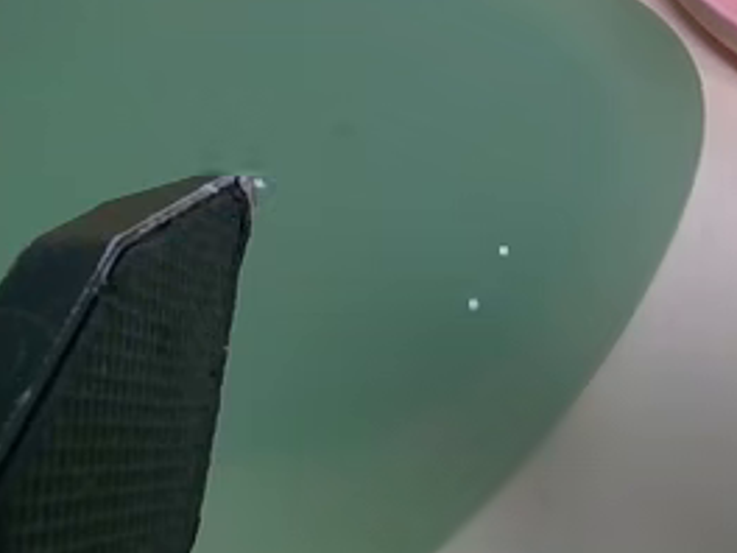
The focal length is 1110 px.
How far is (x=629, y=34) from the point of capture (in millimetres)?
272

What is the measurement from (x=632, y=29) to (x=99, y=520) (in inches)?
9.07

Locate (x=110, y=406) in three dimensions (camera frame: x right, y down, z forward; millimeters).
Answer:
(-16, 8, 75)

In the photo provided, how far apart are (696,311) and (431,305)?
0.054 metres

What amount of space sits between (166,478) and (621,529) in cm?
12.8

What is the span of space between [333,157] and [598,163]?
6.0 centimetres

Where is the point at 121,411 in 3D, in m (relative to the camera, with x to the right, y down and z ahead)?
(-0.016, 0.009, 0.077)

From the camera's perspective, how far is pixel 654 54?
0.876 feet

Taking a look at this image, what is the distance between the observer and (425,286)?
9.02 inches

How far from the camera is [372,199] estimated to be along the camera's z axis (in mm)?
244

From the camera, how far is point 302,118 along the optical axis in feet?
0.856

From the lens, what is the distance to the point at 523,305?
225 mm

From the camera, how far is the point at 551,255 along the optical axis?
23.2 centimetres

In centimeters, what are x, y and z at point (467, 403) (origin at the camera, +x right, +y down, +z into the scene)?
(1.9, 2.3, 21.2)

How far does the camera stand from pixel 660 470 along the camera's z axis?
0.201 m

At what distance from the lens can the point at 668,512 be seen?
196 mm

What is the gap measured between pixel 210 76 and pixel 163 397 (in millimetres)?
199
